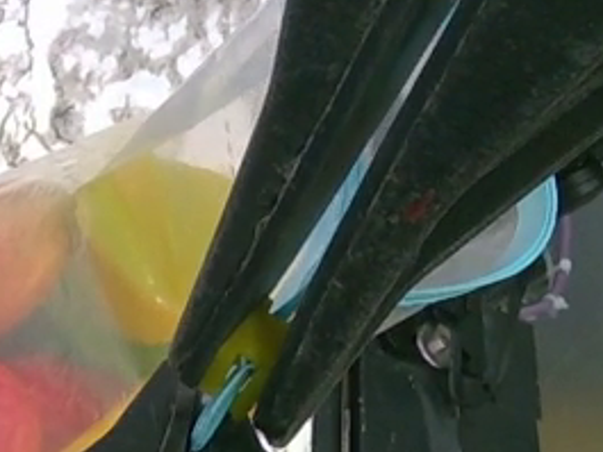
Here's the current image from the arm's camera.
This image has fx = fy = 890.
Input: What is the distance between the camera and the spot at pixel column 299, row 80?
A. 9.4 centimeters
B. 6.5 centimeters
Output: A.
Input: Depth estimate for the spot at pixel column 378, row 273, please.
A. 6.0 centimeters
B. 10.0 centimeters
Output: B.
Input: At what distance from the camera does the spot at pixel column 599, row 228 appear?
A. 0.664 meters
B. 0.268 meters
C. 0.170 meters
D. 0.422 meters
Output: A.
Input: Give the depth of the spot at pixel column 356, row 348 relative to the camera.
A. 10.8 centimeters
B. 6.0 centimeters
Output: A.
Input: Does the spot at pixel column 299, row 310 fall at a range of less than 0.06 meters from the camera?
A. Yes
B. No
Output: B.
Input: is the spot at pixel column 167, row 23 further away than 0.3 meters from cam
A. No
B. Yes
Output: B.
